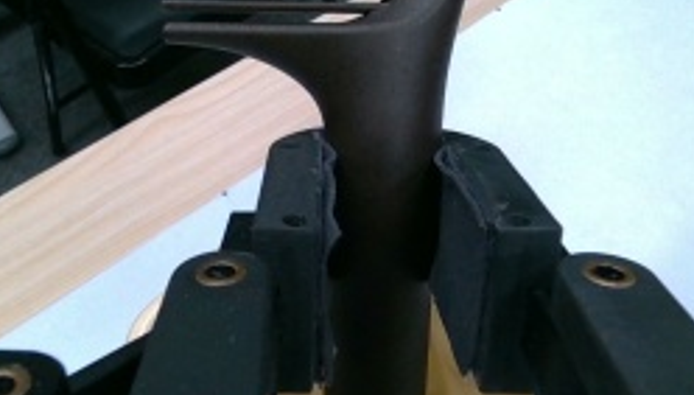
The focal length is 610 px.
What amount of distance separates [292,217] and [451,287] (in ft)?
0.10

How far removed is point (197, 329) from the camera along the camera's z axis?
0.213ft

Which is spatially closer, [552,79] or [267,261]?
[267,261]

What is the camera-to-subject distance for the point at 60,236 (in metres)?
0.30

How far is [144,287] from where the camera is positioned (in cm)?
26.2

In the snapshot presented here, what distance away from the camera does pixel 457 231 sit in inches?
3.60

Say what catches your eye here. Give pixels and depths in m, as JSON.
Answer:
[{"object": "dark brown comb", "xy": [381, 127], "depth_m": 0.096}]

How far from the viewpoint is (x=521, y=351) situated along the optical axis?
84 mm

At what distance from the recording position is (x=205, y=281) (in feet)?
0.24

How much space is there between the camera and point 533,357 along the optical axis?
82 mm

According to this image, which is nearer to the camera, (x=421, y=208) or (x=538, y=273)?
(x=538, y=273)

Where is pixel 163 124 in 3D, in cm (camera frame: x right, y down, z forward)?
(-10.6, -4.2, 34.8)

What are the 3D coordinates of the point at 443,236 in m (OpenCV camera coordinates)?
(0.015, 0.006, 0.098)

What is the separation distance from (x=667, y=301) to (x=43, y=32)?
833 mm

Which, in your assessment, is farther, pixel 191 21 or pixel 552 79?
pixel 552 79

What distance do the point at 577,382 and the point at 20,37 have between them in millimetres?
1639

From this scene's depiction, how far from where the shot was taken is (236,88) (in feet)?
1.19

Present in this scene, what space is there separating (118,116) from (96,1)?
152mm
